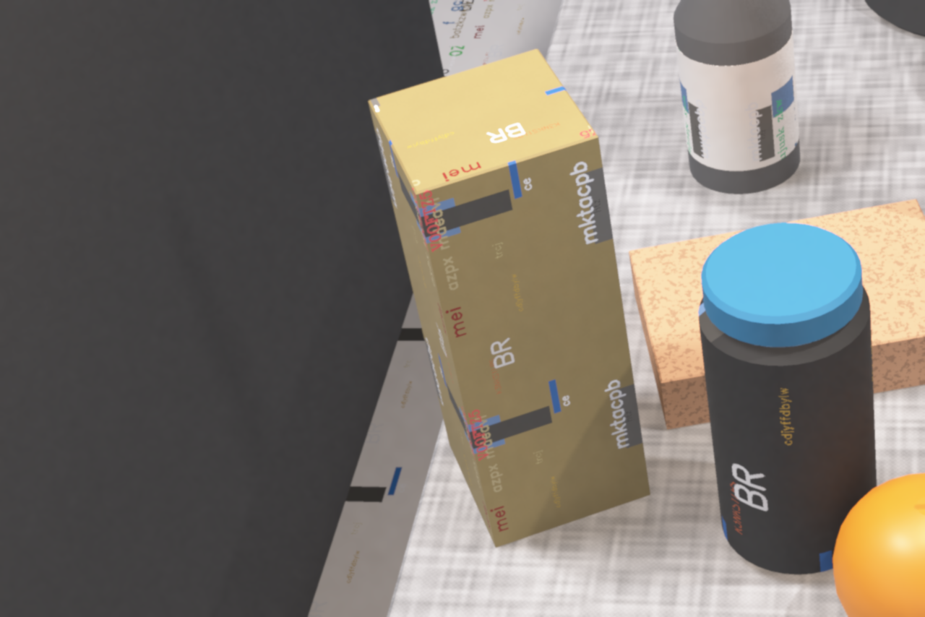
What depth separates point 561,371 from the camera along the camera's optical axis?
0.747 m

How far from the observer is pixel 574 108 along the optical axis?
701mm

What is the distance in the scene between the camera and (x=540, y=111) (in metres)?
0.703

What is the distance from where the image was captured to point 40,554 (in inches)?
45.39

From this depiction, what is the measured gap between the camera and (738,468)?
72.4cm

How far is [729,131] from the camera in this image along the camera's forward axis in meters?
0.935

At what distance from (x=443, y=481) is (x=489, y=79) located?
0.652ft

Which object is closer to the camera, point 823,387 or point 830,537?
point 823,387

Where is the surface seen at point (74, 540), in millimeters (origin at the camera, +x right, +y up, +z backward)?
(-251, -150, -1198)

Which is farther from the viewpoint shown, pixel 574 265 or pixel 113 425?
pixel 113 425

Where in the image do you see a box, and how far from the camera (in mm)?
[517, 291], 716 mm

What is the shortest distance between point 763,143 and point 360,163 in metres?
0.890

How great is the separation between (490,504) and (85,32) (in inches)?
22.56

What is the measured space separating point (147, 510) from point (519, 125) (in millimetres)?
690

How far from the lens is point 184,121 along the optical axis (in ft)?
4.511

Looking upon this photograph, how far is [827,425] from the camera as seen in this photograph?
69.8cm

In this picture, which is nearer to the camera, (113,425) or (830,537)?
(830,537)

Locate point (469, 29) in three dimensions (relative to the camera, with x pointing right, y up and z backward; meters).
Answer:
(0.009, 0.357, -2.366)
